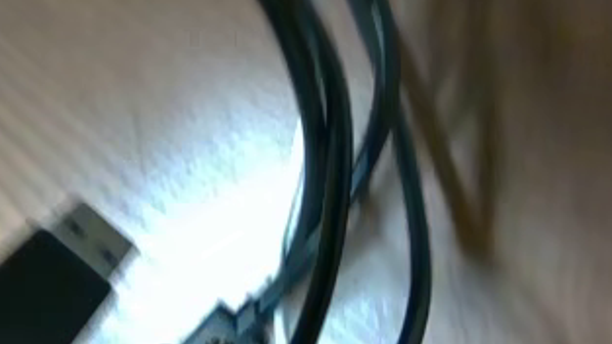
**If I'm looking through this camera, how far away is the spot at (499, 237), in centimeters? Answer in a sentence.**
The distance between the lens and the spot at (499, 237) is 15.3 centimetres.

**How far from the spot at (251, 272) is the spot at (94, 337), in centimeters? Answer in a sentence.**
The Euclidean distance from the spot at (94, 337) to the spot at (251, 272) measures 6.0 centimetres.

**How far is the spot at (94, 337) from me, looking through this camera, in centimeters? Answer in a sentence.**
The spot at (94, 337) lies at roughly 19.1 centimetres from the camera.

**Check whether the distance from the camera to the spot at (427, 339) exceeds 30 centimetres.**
No.

